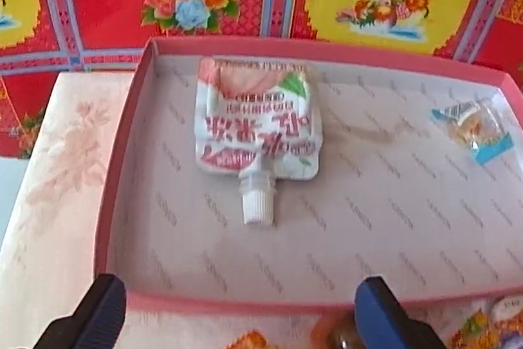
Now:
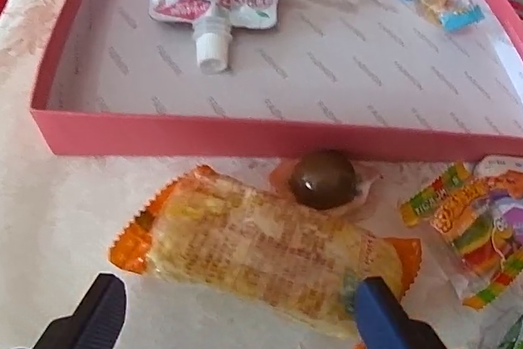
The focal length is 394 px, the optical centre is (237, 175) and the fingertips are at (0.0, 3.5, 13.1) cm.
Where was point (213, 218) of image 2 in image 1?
out of view
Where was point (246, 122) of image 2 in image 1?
[293, 304]
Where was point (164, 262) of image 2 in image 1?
out of view
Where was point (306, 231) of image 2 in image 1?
out of view
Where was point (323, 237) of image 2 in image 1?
out of view
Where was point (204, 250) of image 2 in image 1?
out of view
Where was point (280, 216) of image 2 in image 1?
out of view
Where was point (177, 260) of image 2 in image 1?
out of view
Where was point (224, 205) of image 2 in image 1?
out of view
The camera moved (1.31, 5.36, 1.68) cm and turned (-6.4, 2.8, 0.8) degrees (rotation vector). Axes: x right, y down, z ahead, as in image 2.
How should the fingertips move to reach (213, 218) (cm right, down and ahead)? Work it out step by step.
Same point in image 1: out of view, so can't triangulate
Depth by eye: about 13.4 cm
Right of the camera = (x - centre x) * depth / focal length = (213 - 237) * 13.4 / 394 = -0.8 cm
Down from the camera = (y - centre y) * depth / focal length = (218 - 175) * 13.4 / 394 = 1.5 cm
Offset = (right, down, depth) - fingertips = (-0.8, 1.5, 13.4) - (0.0, 3.5, 13.1) = (-0.8, -2.0, 0.3) cm
Would the fingertips close on that exact spot? no
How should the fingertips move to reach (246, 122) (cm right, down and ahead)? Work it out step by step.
Same point in image 1: (293, 304)
Lens distortion: small
Without the rotation = (293, 304) rotated by (6.4, -2.8, -0.8) degrees = (274, 256)
Disparity in y = 256 - 122 = 134 px
Pixels from centre = 256 - 175 = 81 px
Depth = (focal length * move down - pixels from centre * move ahead) / disparity = (394 * 5.36 - 81 * 1.68) / 134 = (2111.84 - 136.08) / 134 = 1975.76 / 134 = 14.7 cm
Right of the camera = (x - centre x) * depth / focal length = (246 - 237) * 14.7 / 394 = 0.3 cm
Down from the camera = (y - centre y) * depth / focal length = (122 - 175) * 14.7 / 394 = -2.0 cm
Offset = (right, down, depth) - fingertips = (0.3, -2.0, 14.7) - (0.0, 3.5, 13.1) = (0.3, -5.5, 1.6) cm
Would the fingertips close on that exact spot? no
